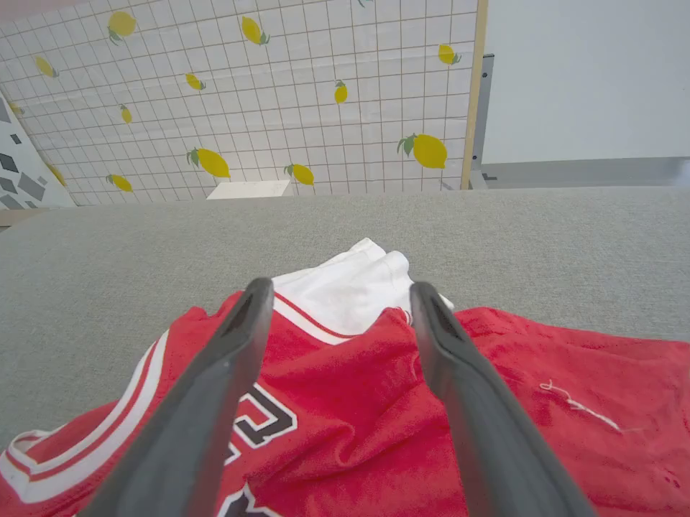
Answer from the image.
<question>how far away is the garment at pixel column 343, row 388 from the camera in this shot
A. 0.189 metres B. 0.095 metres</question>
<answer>A. 0.189 metres</answer>
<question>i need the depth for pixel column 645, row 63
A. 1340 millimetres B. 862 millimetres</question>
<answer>B. 862 millimetres</answer>
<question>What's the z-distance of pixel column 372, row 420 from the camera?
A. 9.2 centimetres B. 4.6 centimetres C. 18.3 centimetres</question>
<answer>C. 18.3 centimetres</answer>
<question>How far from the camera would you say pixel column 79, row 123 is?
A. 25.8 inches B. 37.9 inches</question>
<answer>B. 37.9 inches</answer>
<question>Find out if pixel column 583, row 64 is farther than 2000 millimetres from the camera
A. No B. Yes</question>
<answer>A. No</answer>
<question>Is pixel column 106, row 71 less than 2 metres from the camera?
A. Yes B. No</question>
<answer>A. Yes</answer>
